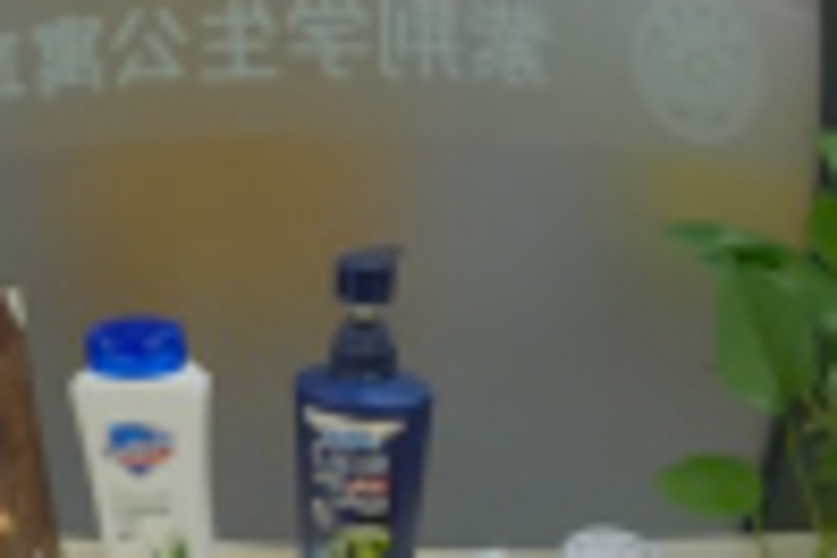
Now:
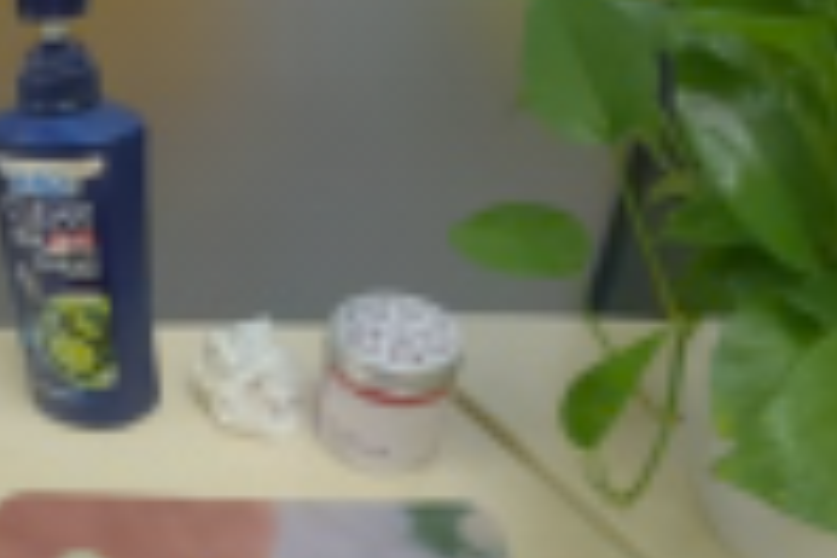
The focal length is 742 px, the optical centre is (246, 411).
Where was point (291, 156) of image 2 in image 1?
[508, 403]
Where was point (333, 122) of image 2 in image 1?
[545, 373]
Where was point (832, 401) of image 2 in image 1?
out of view
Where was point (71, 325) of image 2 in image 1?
[355, 553]
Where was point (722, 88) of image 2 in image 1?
out of view
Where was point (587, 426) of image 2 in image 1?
out of view
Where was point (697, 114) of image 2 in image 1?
out of view
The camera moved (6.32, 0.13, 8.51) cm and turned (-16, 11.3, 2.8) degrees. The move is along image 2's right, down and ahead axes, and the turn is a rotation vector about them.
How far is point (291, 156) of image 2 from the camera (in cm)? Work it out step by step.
Same point in image 1: (508, 403)
Lens distortion: too large to triangulate
Depth ~ 51.5 cm
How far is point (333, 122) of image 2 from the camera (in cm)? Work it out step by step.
Same point in image 1: (545, 373)
Lens distortion: too large to triangulate
Depth ~ 49.8 cm
